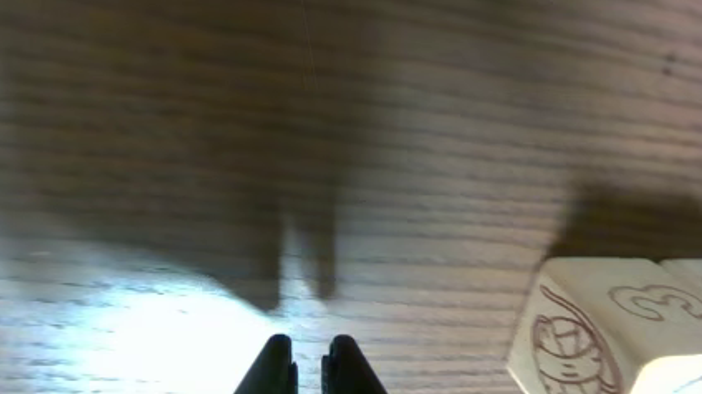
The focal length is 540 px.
Q: What's the range from the camera to the surface at x=15, y=346?
A: 9.1 centimeters
Q: The surface at x=524, y=176 is how far from the camera?
A: 10.5 centimeters
Q: Tell me the distance between the surface at x=423, y=393 and the surface at x=65, y=277.
A: 8.0 centimeters
Q: Work out how far the surface at x=65, y=277 is from the camera's viewpoint.
A: 8.8 centimeters
Q: In this picture, how far from the camera is the surface at x=601, y=293?
A: 10.6 centimeters
Q: Which has the larger depth value, the surface at x=379, y=176 or the surface at x=423, y=393?
A: the surface at x=423, y=393
